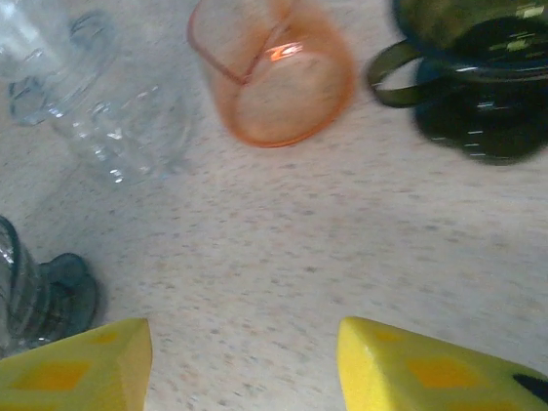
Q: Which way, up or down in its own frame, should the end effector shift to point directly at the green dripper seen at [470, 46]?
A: You'd move up.
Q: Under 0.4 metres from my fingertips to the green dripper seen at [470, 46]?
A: yes
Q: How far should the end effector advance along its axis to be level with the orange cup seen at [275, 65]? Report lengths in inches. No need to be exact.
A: 10 inches ahead.
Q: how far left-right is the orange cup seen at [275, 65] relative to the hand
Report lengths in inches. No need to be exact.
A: 1 inch right.
